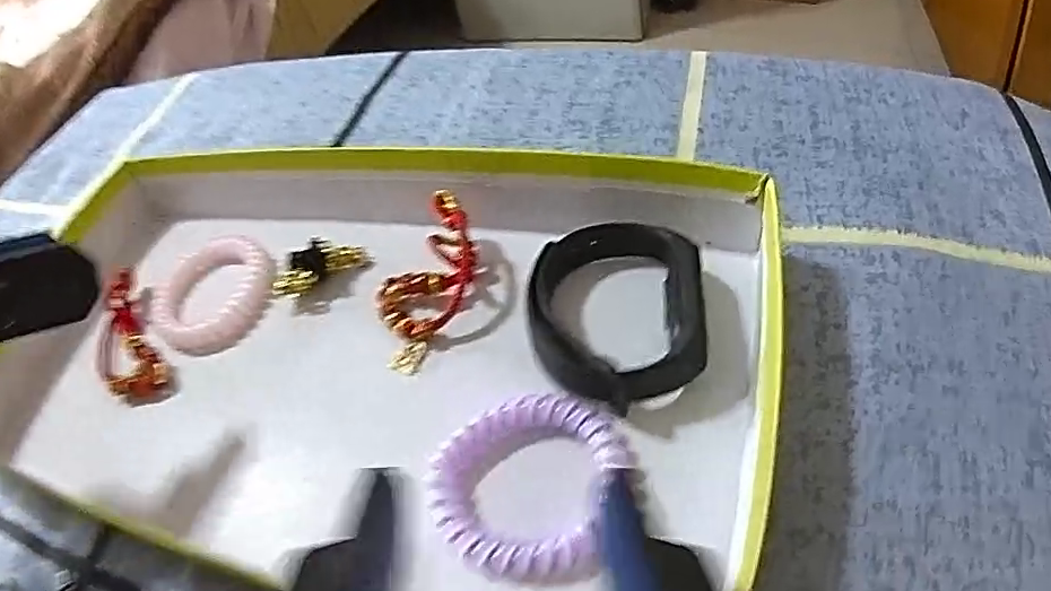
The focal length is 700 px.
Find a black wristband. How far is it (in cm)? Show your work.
Location: (565, 361)
Edge pixels: (529, 325), (704, 311)
Size in the image = sqrt((704 - 529)**2 + (325 - 311)**2) = 176 px
True size ~ 5.0 cm
Depth = focal length * true size / size in the image = 700 * 5.0 / 176 = 19.9 cm
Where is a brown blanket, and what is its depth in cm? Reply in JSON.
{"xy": [50, 19], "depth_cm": 90.2}
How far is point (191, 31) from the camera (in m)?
0.736
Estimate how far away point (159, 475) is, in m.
0.207
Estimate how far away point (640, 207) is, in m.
0.225
